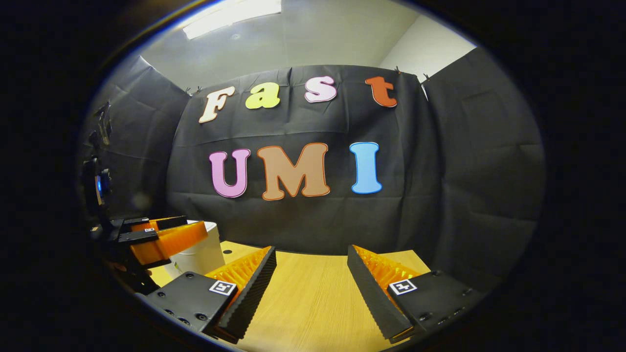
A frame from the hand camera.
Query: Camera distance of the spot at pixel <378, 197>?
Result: 716 mm
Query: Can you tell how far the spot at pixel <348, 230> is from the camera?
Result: 739 mm
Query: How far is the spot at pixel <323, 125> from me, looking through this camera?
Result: 741 mm
